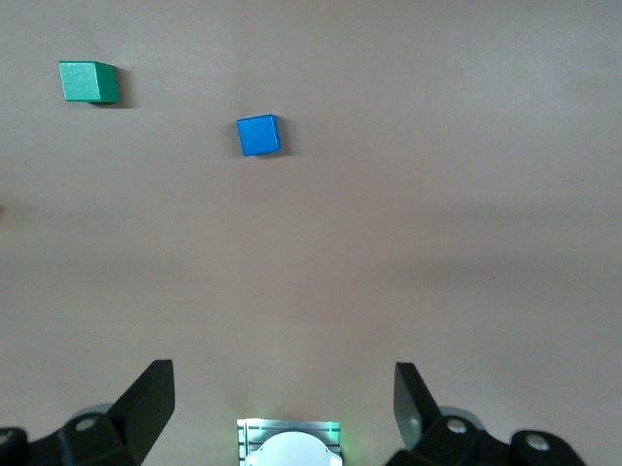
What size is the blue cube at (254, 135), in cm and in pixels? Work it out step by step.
Real size ~ 5.5 cm
Edge pixels: (239, 138), (278, 132)
Apparent size = sqrt((278 - 239)**2 + (138 - 132)**2) = 39 px
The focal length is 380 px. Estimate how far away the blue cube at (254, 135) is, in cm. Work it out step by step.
Depth = focal length * real size / apparent size = 380 * 5.5 / 39 = 53.6 cm
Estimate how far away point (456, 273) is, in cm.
62.0
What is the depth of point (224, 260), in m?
0.616
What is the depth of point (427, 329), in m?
0.652
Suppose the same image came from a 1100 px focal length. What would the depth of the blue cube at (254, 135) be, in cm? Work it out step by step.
Depth = focal length * real size / apparent size = 1100 * 5.5 / 39 = 155.1 cm
